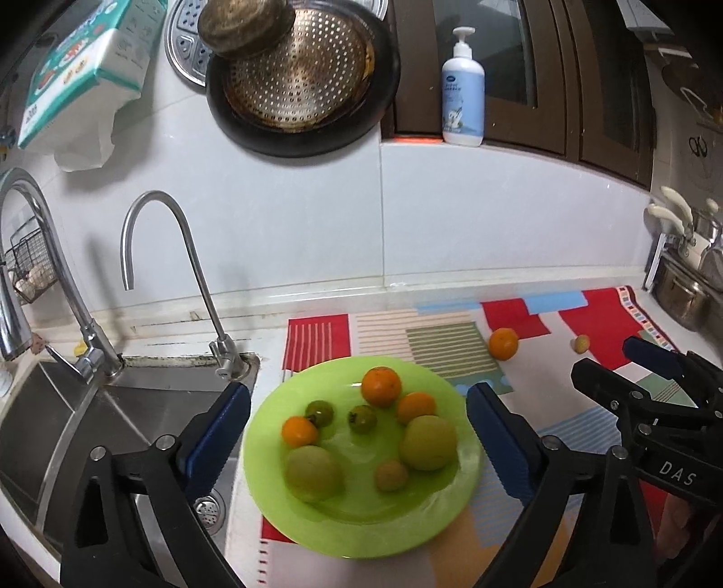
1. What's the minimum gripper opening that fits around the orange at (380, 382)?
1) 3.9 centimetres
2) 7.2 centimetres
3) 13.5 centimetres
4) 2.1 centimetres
1
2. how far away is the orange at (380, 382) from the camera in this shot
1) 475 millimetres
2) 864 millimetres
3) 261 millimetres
3
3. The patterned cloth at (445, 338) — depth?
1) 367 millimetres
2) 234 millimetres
1
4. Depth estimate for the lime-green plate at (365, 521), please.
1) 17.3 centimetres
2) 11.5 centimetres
1
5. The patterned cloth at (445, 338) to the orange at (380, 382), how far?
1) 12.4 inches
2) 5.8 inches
2
